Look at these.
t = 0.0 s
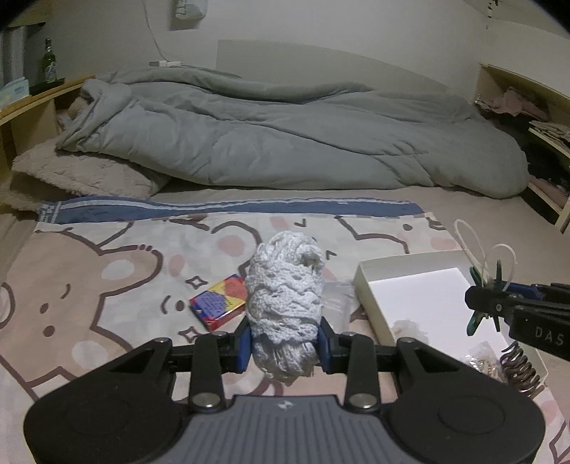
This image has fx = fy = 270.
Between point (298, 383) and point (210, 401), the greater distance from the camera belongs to point (298, 383).
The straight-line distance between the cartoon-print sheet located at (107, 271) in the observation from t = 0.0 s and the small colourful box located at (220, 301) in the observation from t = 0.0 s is 23 centimetres.
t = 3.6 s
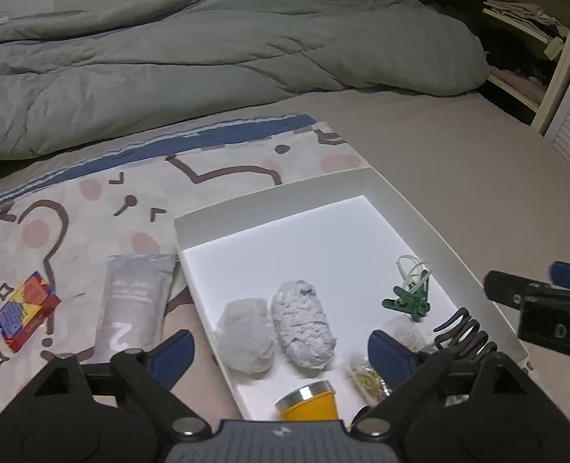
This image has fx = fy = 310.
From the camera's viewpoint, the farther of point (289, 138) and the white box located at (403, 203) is point (289, 138).
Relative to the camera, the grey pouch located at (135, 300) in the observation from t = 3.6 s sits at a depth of 28 centimetres.
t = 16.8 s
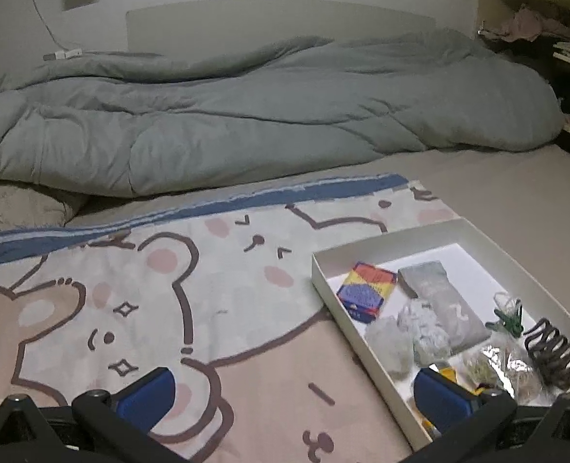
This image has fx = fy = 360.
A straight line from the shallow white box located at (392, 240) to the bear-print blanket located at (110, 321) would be 42 centimetres long.
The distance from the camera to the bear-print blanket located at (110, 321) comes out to 44 centimetres.
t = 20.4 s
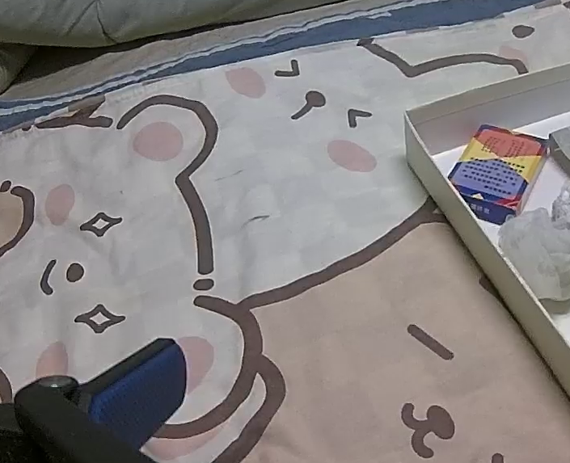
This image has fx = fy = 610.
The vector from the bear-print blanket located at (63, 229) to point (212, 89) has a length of 19 centimetres.
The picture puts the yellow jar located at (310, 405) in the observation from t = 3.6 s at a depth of 21 centimetres.
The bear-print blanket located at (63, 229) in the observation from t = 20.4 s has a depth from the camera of 50 centimetres.
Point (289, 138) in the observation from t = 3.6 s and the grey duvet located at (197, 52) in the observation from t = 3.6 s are 30 centimetres apart.
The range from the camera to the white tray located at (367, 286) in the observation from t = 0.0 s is 39 centimetres.
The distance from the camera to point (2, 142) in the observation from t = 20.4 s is 58 centimetres.
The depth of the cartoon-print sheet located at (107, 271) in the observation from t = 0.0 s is 40 centimetres.
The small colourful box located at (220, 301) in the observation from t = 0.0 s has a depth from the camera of 38 centimetres.
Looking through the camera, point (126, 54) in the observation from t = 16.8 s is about 97 centimetres away.
